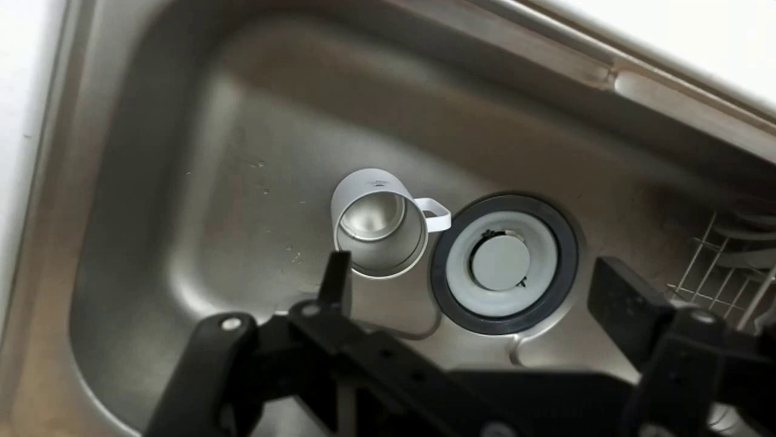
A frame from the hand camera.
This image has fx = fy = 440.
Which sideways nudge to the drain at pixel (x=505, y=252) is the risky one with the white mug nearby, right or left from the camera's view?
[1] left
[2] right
[1] left
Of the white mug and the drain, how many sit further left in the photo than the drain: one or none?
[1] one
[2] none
[1] one
